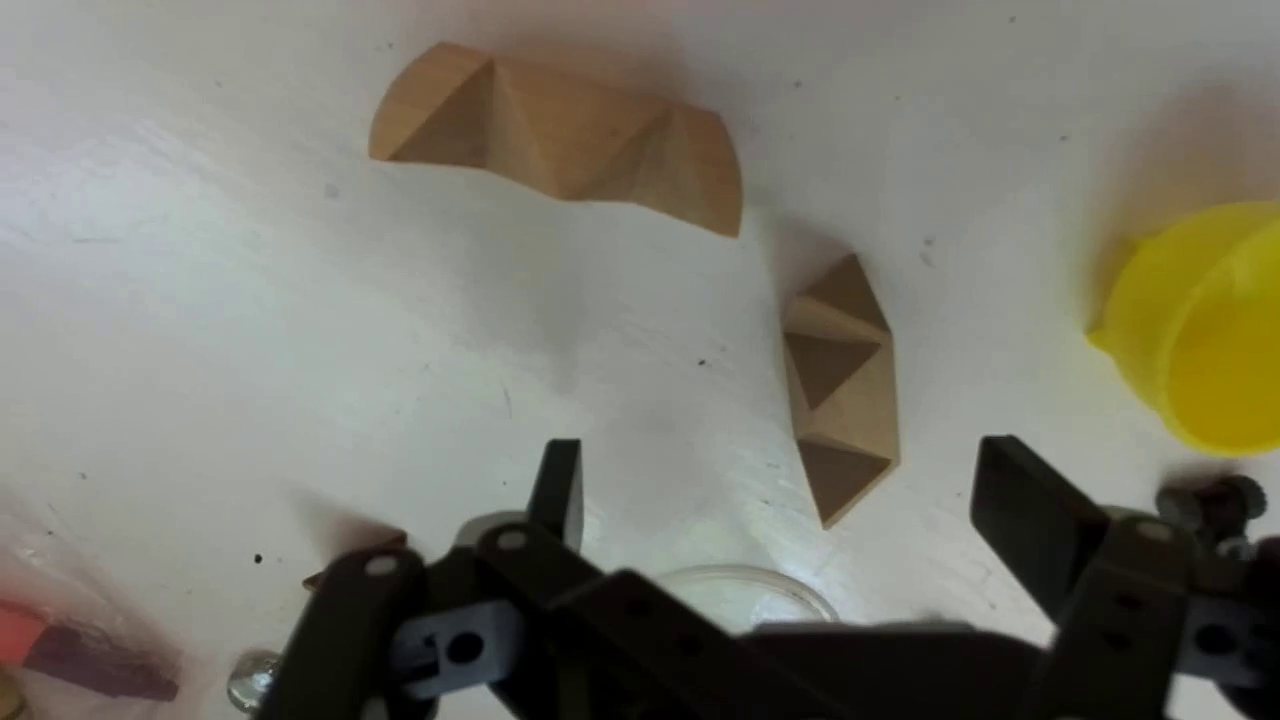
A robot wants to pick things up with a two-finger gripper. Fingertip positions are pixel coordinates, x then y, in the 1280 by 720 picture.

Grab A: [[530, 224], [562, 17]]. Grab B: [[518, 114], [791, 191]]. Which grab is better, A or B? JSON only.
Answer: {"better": "A", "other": "finger_hits_object"}

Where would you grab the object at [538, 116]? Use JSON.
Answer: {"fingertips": [[549, 238], [590, 17]]}

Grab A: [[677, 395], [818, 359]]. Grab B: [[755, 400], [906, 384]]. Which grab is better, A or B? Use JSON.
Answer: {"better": "B", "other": "finger_hits_object"}

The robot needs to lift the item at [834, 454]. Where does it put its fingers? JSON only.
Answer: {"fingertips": [[744, 406], [917, 373]]}

